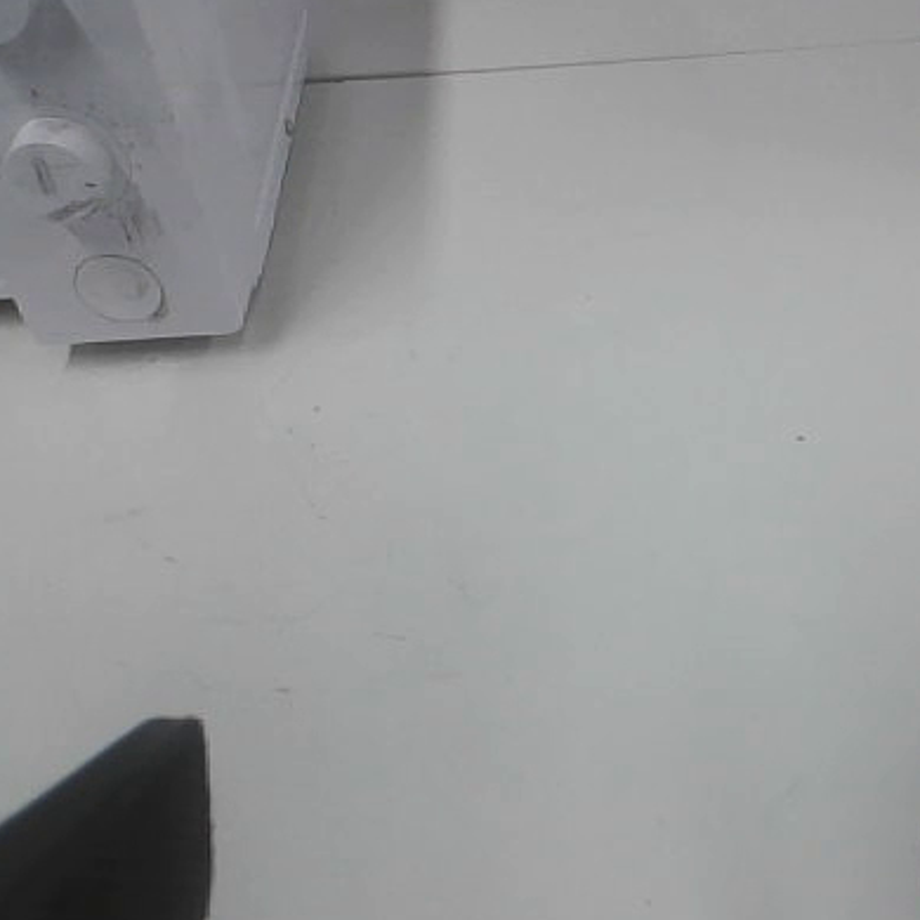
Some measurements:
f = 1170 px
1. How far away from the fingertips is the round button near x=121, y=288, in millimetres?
about 447mm
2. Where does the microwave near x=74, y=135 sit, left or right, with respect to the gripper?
left
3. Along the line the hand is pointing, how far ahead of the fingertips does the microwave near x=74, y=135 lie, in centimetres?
about 36.3cm
